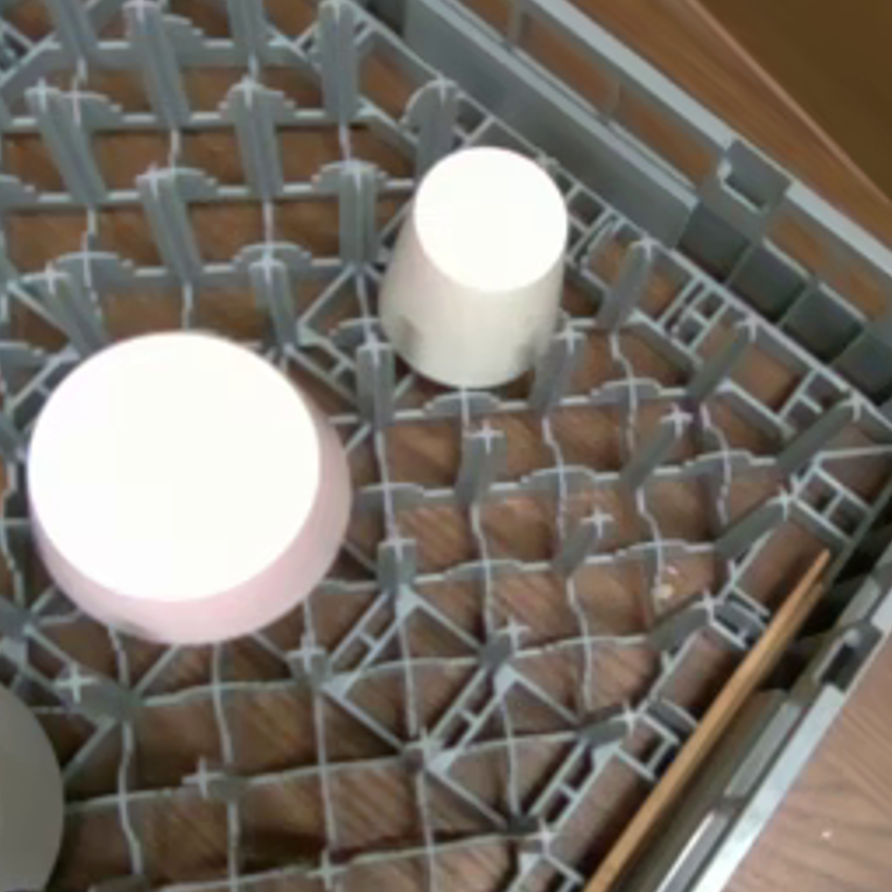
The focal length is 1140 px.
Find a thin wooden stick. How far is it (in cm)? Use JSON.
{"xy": [785, 620], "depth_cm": 50.9}
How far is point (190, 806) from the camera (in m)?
0.452
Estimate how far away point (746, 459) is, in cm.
52.1
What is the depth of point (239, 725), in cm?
46.2
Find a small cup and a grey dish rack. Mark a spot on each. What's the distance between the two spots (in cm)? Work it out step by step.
Small cup: pixel (473, 278), depth ≈ 41.8 cm
Grey dish rack: pixel (78, 131), depth ≈ 47.9 cm
Offset across the image ≈ 19.3 cm
Depth offset = 47.9 - 41.8 = 6.1 cm
Straight-line distance = √(offset across the image² + depth offset²) = √(19.3² + 6.1²) = 20.2 cm
